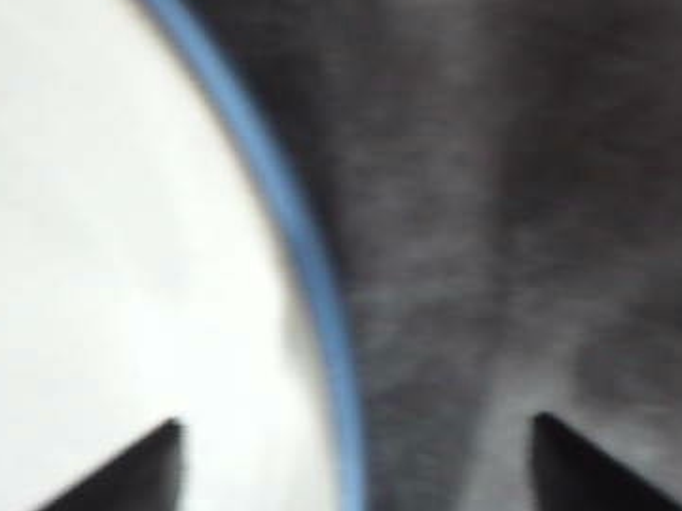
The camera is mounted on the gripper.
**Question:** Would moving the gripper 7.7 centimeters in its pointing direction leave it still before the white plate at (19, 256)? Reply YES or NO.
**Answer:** NO

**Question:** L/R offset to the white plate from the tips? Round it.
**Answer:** From here, 6 centimeters left.

